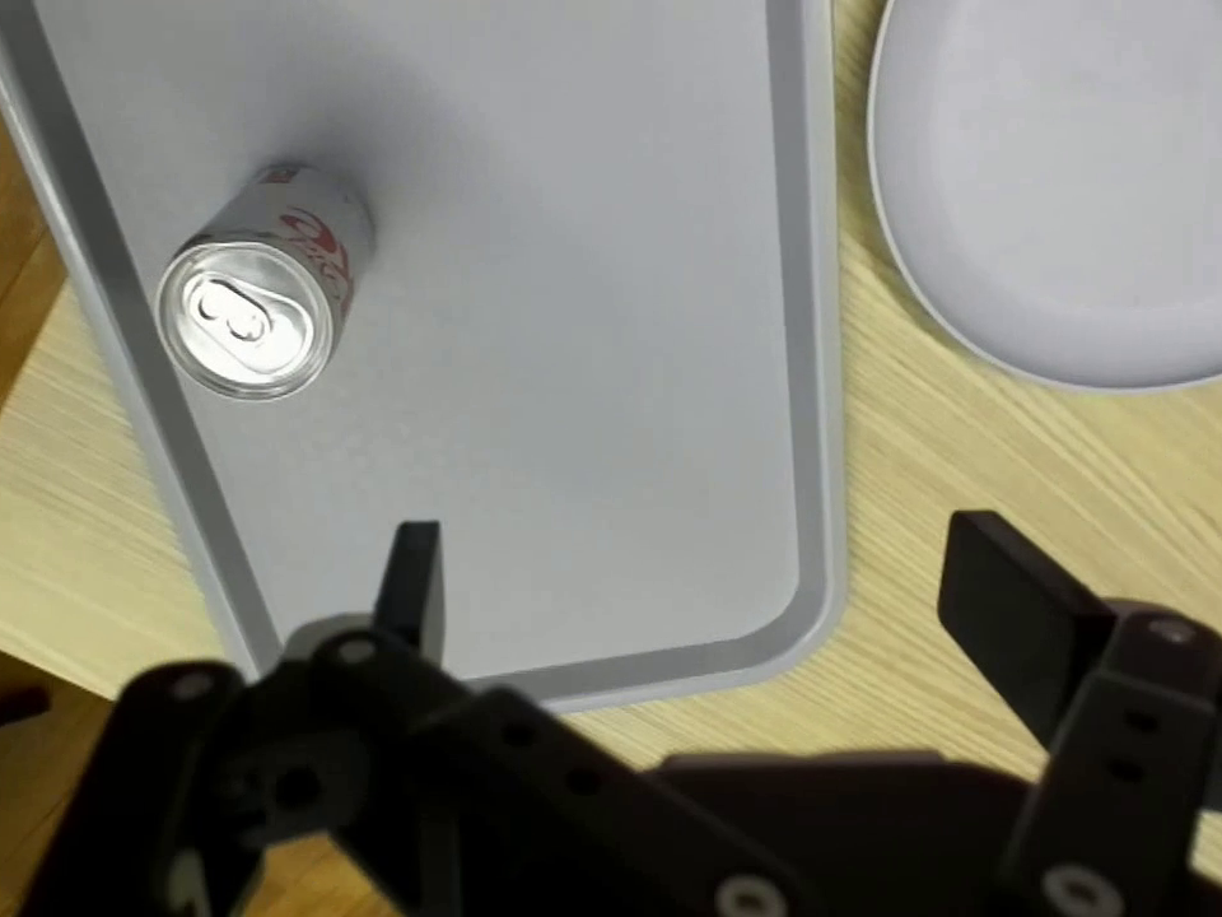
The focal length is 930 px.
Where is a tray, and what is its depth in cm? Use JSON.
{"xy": [574, 383], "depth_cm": 41.4}
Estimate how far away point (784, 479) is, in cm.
43.7
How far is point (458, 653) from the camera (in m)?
0.483
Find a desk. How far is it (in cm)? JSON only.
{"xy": [51, 470], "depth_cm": 43.2}
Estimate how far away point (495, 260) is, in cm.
38.8
